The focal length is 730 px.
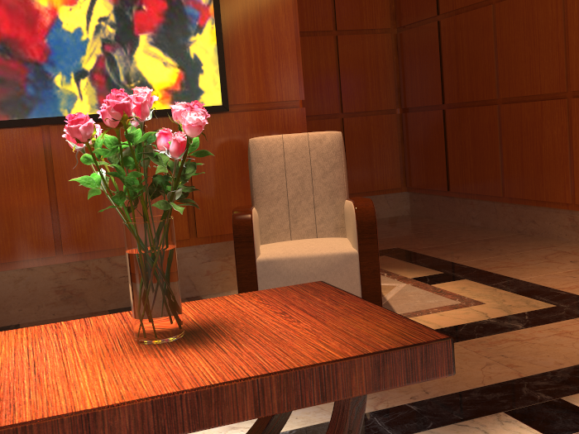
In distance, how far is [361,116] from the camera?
7275mm

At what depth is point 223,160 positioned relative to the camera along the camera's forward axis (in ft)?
14.9

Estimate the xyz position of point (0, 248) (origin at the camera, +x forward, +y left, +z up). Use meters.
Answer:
(4.13, 1.64, -0.18)

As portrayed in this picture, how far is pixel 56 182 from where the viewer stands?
4.20m

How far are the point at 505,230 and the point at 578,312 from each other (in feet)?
8.48

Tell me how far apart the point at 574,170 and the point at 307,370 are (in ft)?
14.1

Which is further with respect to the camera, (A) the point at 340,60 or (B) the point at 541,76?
(A) the point at 340,60

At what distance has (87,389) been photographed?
1435 millimetres

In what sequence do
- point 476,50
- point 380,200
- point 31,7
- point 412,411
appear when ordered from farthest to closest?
1. point 380,200
2. point 476,50
3. point 31,7
4. point 412,411

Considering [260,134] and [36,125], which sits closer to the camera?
[36,125]

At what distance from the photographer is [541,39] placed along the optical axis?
5.36 meters

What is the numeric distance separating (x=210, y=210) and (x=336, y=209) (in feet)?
2.80

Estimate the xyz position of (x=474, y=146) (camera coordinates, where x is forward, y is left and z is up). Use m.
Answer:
(6.31, -1.59, 0.60)

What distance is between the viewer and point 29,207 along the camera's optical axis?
164 inches

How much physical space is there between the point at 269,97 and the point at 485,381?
244cm

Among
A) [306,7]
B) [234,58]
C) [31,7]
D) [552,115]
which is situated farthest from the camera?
[306,7]

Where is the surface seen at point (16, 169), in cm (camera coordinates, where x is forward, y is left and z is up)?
(412, 154, 27)

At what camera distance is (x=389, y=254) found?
5.49 meters

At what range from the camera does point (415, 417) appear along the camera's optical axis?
98.4 inches

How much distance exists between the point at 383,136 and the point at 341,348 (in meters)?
5.94

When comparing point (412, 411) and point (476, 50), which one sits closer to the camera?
point (412, 411)

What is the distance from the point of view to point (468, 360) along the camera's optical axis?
9.92 feet

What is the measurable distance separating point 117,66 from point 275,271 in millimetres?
1542
